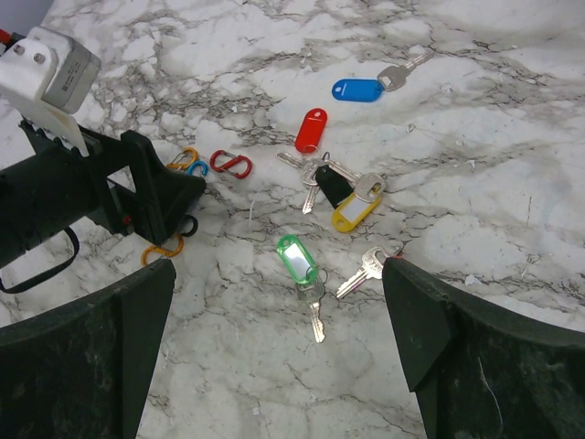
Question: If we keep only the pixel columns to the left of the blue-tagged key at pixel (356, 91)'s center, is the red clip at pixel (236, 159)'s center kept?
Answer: yes

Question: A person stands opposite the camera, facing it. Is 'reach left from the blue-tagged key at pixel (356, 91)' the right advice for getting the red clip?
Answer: no

